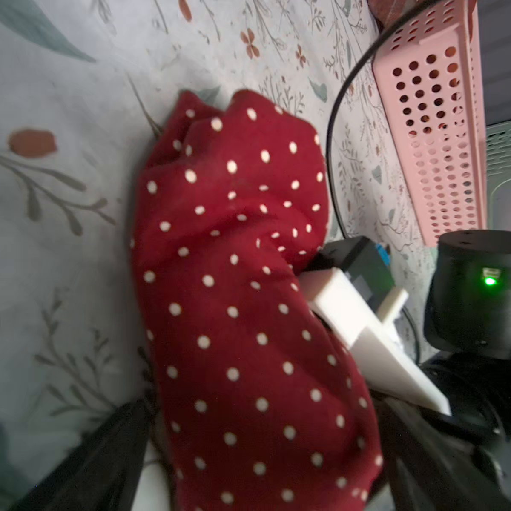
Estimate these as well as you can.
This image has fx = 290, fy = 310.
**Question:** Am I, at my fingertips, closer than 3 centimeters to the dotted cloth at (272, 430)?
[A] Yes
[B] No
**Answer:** [A] Yes

